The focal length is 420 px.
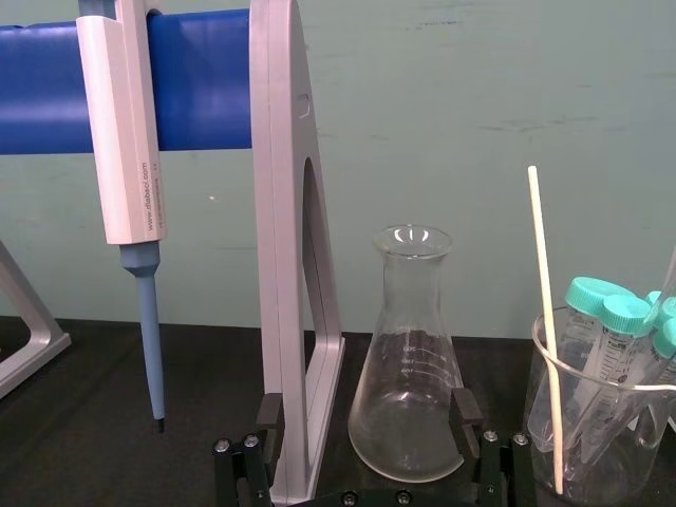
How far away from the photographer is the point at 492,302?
2.155 ft

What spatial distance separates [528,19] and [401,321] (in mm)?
456

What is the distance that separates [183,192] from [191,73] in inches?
19.43

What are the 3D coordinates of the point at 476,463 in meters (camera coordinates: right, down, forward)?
(0.048, 0.072, 0.147)

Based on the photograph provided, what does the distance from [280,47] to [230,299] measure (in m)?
0.599

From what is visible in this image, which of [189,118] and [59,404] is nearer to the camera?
[189,118]

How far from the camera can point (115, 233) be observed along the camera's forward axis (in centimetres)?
19.7

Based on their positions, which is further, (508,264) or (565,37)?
(508,264)

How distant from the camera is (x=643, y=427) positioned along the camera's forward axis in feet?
0.684

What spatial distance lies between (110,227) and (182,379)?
20.5cm

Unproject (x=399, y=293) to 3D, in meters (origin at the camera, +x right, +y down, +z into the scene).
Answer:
(0.032, 0.018, 0.229)

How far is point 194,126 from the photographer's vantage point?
213mm

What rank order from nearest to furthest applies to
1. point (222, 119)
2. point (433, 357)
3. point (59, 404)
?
1. point (222, 119)
2. point (433, 357)
3. point (59, 404)

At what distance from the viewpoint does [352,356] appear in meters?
0.374

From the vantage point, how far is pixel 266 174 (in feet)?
0.676

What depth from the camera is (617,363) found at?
215 millimetres

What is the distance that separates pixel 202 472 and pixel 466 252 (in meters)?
0.477

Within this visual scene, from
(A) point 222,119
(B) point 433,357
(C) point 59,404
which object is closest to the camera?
(A) point 222,119

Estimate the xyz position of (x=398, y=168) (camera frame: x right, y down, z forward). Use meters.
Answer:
(0.080, -0.130, 0.590)

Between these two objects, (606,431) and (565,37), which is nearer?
(606,431)

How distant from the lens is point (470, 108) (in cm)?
54.3

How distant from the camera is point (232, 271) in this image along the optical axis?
717 millimetres

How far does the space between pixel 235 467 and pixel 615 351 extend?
0.194 meters
